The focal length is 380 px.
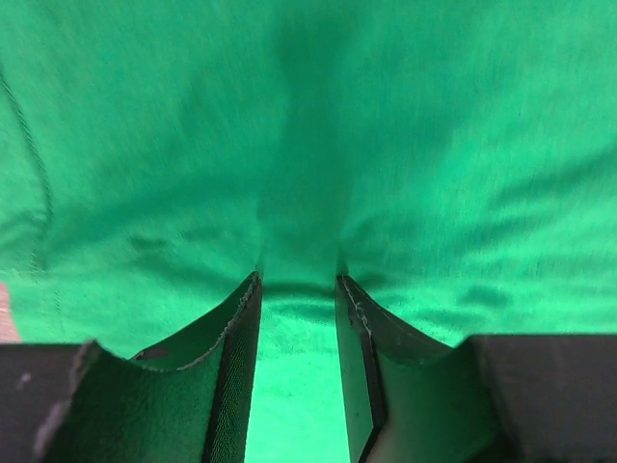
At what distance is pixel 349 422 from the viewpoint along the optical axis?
0.355 ft

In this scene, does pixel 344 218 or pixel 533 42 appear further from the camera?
pixel 344 218

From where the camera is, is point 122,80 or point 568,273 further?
point 568,273

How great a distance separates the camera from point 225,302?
0.114 meters

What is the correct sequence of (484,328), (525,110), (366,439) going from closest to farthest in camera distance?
(366,439)
(525,110)
(484,328)

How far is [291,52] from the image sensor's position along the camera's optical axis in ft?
0.325

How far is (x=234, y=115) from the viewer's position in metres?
0.110

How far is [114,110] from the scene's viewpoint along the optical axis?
4.42 inches

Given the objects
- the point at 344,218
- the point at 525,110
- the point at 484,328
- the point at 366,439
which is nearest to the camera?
the point at 366,439

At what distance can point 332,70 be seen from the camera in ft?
0.330

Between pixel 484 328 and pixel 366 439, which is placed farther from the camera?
pixel 484 328

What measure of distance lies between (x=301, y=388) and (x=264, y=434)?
0.197 ft

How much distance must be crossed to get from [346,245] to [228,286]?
53 mm

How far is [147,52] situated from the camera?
0.102 m

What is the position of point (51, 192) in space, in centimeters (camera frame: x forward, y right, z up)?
(13.2, -9.1, 1.5)

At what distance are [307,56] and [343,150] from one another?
0.028 metres

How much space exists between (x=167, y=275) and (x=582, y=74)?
0.498 feet

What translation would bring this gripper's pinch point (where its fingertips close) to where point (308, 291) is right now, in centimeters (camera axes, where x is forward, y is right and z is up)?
(0.4, 0.3, -0.5)

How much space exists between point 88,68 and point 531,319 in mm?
182

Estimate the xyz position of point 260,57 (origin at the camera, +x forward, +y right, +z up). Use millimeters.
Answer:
(100, -13, 47)

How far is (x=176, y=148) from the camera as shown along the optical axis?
0.117 meters

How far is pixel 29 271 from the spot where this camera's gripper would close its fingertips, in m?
0.115

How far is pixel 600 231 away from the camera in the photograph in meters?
0.126

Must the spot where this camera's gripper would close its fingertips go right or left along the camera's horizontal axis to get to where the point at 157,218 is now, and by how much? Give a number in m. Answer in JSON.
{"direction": "left", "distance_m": 0.051}

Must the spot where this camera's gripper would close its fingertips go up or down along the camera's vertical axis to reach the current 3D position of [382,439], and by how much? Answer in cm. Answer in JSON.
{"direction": "down", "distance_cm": 2.0}

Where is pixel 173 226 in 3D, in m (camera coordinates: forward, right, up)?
(0.137, -0.049, 0.003)

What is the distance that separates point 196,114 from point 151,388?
0.279 ft
